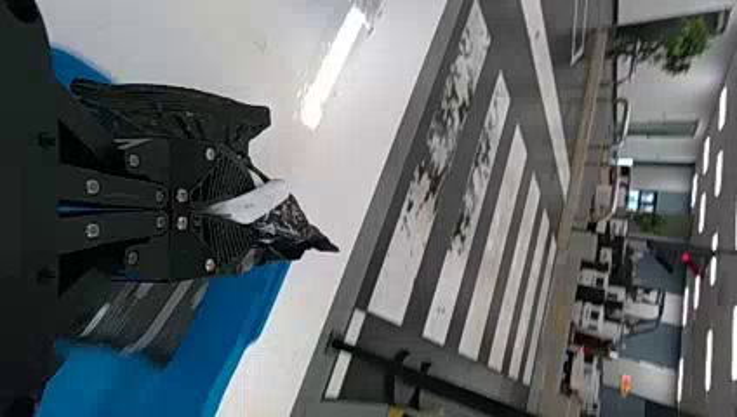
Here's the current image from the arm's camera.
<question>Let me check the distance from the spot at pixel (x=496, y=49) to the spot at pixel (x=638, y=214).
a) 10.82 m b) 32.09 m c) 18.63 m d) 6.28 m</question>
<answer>a)</answer>
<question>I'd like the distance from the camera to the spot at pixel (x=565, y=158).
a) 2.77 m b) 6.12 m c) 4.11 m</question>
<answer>b)</answer>
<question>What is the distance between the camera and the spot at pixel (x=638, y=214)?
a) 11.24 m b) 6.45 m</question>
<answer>a)</answer>
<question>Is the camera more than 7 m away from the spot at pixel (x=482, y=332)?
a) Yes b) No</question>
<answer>b)</answer>
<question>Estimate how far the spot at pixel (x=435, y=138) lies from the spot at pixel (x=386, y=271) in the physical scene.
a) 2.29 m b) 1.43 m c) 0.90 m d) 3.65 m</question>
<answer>c)</answer>
